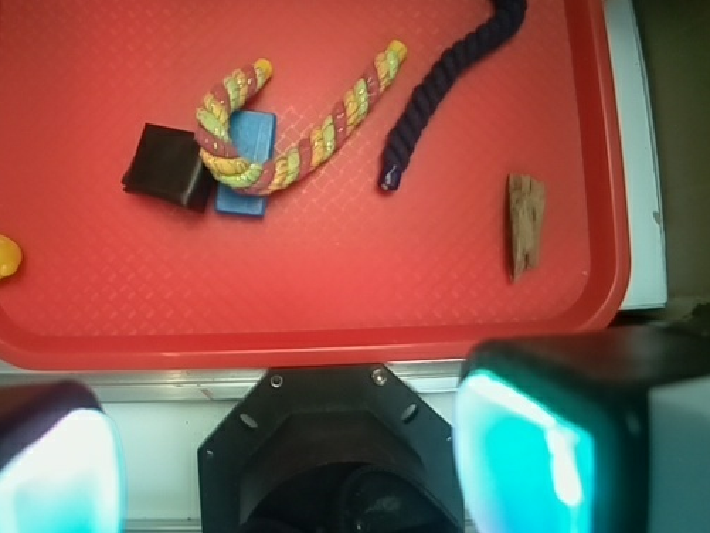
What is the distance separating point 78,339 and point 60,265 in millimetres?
47

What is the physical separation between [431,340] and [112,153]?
0.226 metres

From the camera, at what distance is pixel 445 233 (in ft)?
0.983

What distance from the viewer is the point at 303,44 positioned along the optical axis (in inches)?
11.38

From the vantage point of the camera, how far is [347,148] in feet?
0.954

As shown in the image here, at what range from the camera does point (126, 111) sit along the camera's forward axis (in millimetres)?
272

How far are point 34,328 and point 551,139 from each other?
1.145 feet

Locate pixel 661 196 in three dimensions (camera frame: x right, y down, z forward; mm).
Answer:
(212, -48, 334)

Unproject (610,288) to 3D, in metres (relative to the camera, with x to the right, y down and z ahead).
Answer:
(0.158, 0.014, 0.303)

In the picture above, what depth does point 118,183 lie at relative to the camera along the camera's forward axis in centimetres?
27.1

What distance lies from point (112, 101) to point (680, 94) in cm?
36.6

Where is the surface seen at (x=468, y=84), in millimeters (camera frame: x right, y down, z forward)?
(74, -117, 303)

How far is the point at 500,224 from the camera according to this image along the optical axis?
1.002ft

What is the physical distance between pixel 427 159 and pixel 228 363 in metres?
0.174

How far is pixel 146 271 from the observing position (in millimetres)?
272

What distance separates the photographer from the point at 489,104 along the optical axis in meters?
0.305

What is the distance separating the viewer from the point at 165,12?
0.277m

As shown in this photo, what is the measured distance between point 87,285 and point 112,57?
0.479 feet
